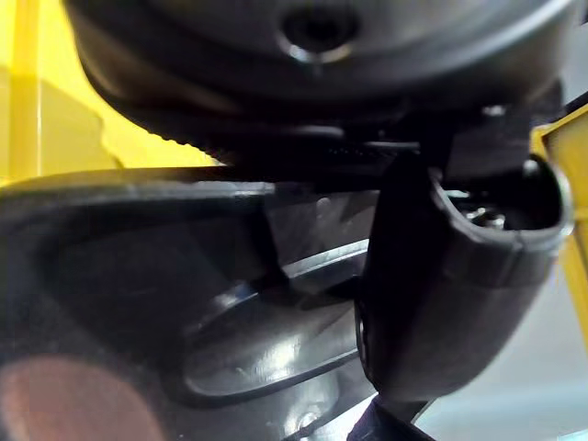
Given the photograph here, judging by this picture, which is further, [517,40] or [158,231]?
[158,231]

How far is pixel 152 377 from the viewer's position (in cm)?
7.6

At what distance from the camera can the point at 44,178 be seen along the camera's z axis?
0.176ft

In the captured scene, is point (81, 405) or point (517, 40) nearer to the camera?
point (517, 40)

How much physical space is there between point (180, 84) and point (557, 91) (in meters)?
0.066

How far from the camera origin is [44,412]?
0.204ft

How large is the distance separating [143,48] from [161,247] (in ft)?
0.128

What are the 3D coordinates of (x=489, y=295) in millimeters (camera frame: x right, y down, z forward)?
(36, 12, 54)

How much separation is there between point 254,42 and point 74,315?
0.220 feet

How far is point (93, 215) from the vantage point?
0.054 metres

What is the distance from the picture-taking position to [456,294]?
0.054m

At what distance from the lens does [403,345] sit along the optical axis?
2.69 inches

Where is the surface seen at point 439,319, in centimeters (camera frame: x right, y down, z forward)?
(2.9, 1.8, 5.9)

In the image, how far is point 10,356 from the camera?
0.054m

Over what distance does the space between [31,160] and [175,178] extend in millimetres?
127

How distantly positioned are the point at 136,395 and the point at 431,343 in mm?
78

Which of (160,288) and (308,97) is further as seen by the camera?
(160,288)

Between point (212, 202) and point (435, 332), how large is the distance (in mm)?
59

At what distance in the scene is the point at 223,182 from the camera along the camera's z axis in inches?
2.50

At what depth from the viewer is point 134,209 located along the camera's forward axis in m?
0.057

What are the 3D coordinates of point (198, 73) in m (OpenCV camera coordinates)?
(-0.018, -0.027, 0.046)
